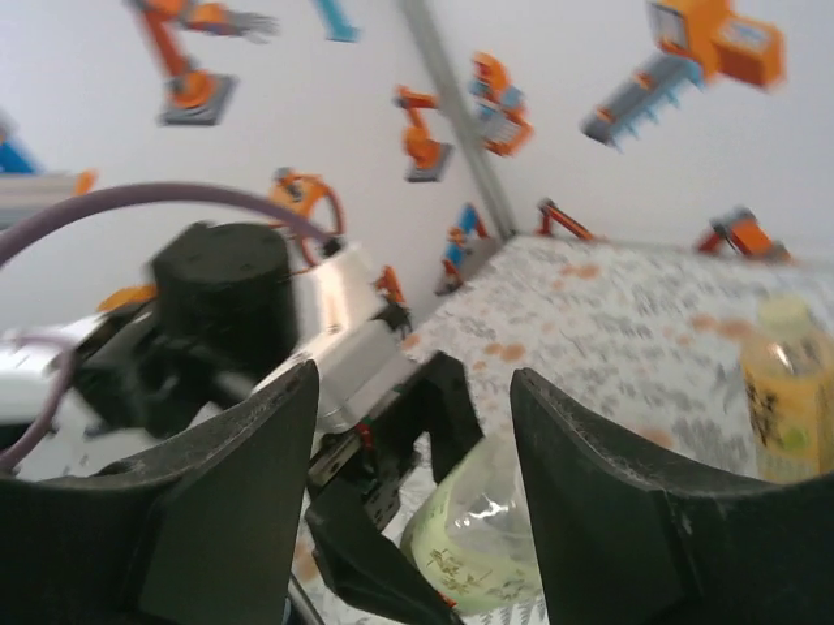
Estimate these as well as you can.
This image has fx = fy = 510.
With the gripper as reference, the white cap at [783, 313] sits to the right.
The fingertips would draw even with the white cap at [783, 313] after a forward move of 15.1 centimetres.
